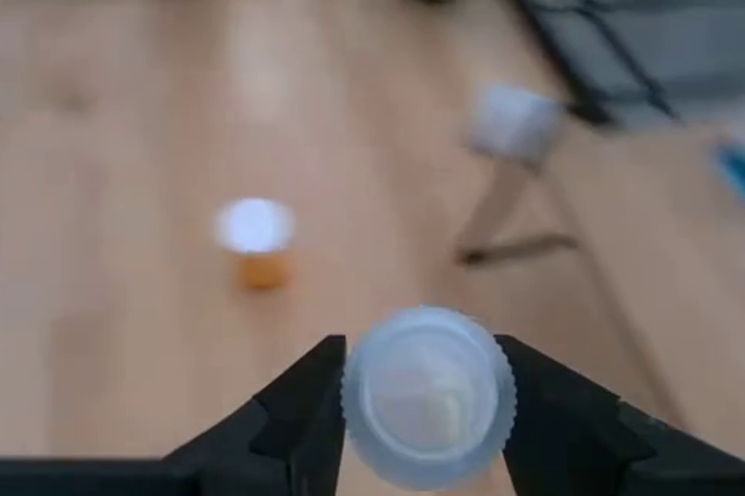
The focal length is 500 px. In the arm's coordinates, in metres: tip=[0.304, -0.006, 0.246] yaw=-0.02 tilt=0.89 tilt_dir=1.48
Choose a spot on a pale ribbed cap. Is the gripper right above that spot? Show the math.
Pale ribbed cap: at (430, 395)
Spot straight below the gripper: (418, 357)
Offset right in the picture ≈ 0.000 m
Offset up in the picture ≈ -0.012 m
Picture right, in the arm's axes = (cos(yaw), sin(yaw)) = (cos(-0.02), sin(-0.02)) = (1.000, -0.020)
Picture up, in the arm's axes = (-sin(yaw), cos(yaw)) = (0.020, 1.000)
Move = offset right * picture right + offset up * picture up = 0.000 * (1.000, -0.020) + (-0.012) * (0.020, 1.000) = (0.000, -0.012) m
Goal = tip + move = (0.304, -0.006) + (0.000, -0.012) = (0.304, -0.018) m
Length of the move = sqrt(0.000^2 + (-0.012)^2) = 0.012 m
Lined up (within 0.02 m)? 0.012 < 0.02, so yes
